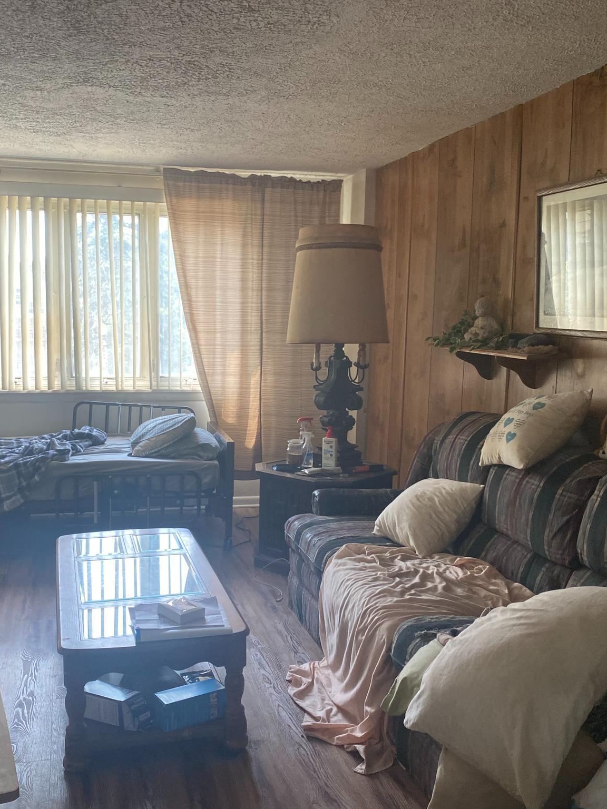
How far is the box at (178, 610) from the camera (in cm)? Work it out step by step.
Edges: (157, 611), (205, 611)
Actual size ≈ 15.8 cm
Size in pixels = 205 - 157 = 48 px
Focal length ≈ 810 px
Depth = focal length × actual size / size in pixels = 810 × 15.8 / 48 = 266.6 cm
